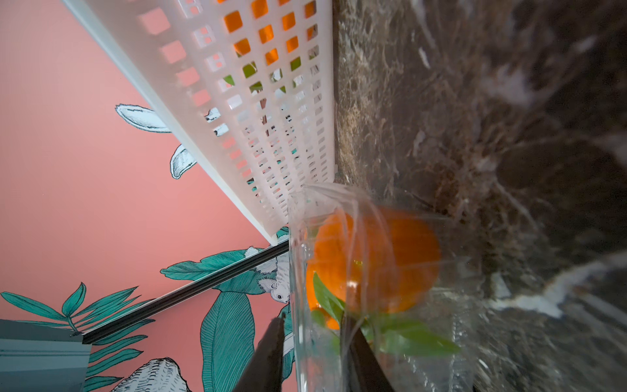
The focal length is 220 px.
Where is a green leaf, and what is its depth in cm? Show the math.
Position in the image: (227, 328)
Edges: (200, 342), (253, 342)
Apparent size = 253 − 200 = 53 px
True size ≈ 18.7 cm
Depth = focal length × true size ÷ apparent size = 220 × 18.7 ÷ 53 = 77.6 cm
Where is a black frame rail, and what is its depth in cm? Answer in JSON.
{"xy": [192, 289], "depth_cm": 83.0}
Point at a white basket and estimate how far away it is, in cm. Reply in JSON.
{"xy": [168, 41], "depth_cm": 8.4}
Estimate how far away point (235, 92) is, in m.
0.12
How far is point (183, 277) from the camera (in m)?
0.79
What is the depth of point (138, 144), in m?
0.41
